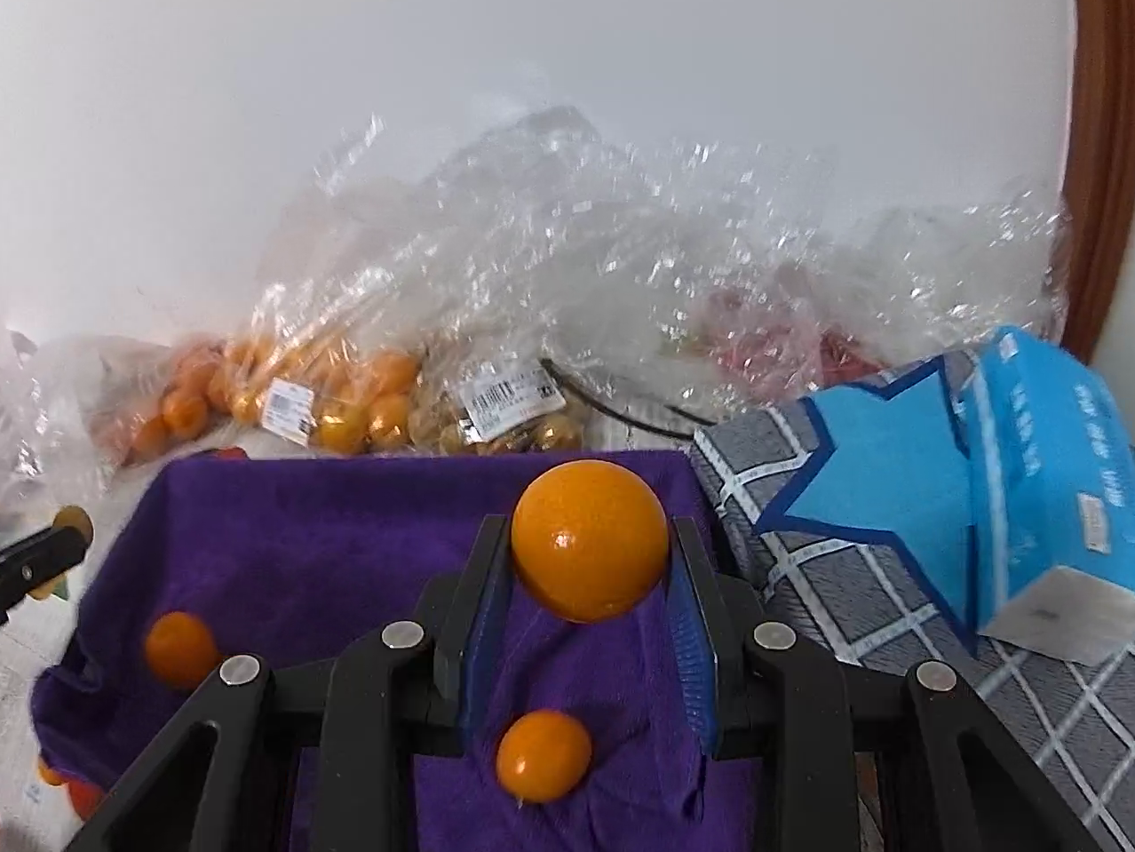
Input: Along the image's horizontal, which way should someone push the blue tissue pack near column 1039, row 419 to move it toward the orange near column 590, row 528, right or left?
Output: Left.
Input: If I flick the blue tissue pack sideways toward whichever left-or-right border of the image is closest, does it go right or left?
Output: Right.
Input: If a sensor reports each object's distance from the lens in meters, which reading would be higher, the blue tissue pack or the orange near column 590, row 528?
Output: The blue tissue pack.
